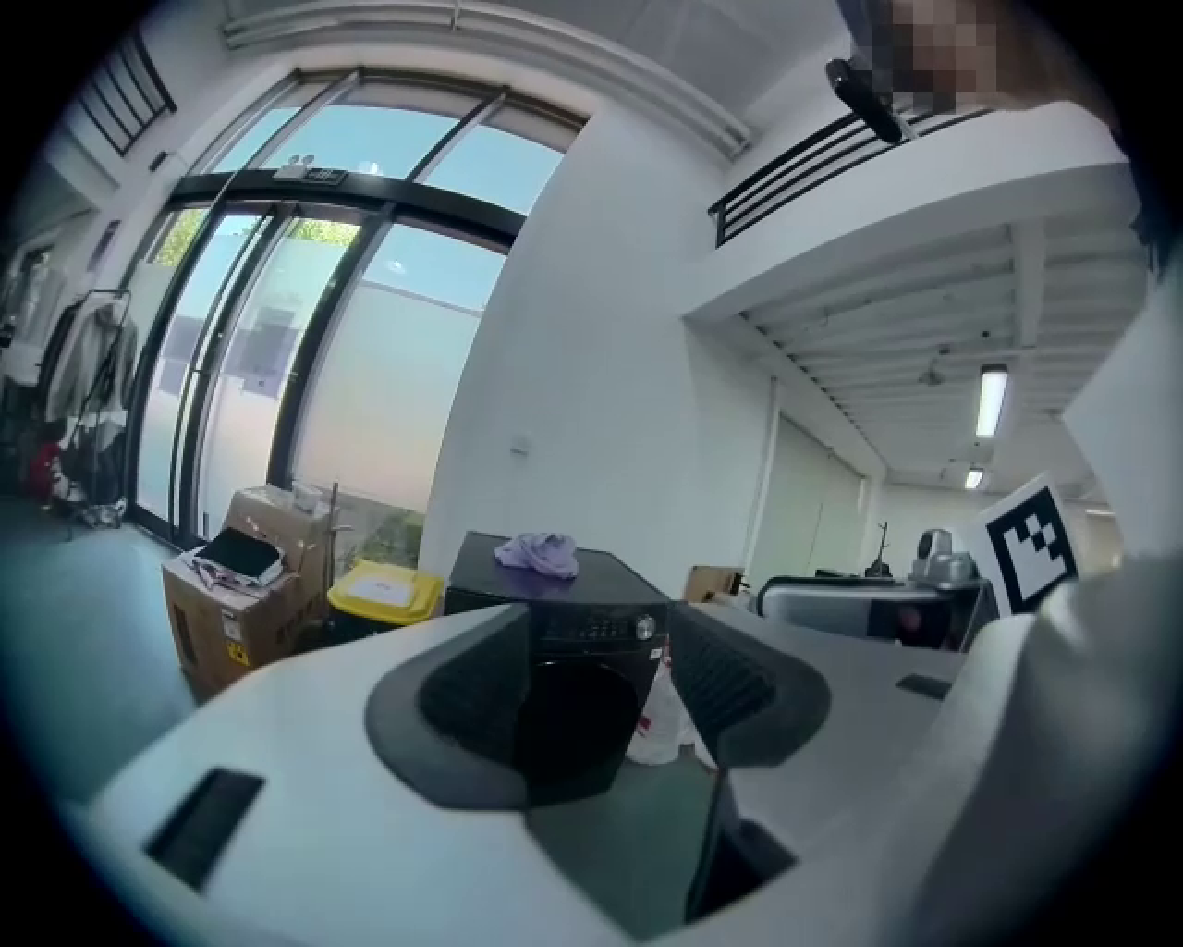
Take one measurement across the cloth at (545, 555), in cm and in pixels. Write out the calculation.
Actual size ≈ 22.3 cm
Edge pixels: (496, 555), (573, 555)
Size in pixels = 573 - 496 = 77 px
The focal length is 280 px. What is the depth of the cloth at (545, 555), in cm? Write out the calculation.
Depth = focal length × actual size / size in pixels = 280 × 22.3 / 77 = 81.1 cm
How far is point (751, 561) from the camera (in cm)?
210.2
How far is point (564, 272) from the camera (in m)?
1.375
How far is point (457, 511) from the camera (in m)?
1.219
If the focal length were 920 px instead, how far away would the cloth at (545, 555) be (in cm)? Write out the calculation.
Depth = focal length × actual size / size in pixels = 920 × 22.3 / 77 = 266.4 cm
